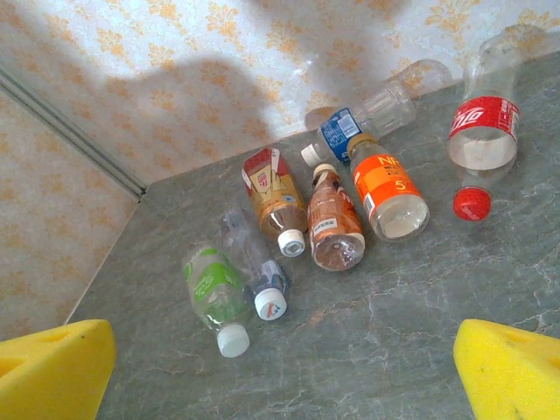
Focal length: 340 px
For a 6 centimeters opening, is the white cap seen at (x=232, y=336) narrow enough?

Yes

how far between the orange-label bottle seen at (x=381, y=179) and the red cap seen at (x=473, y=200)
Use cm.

8.8

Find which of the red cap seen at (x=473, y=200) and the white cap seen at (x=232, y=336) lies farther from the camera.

white cap

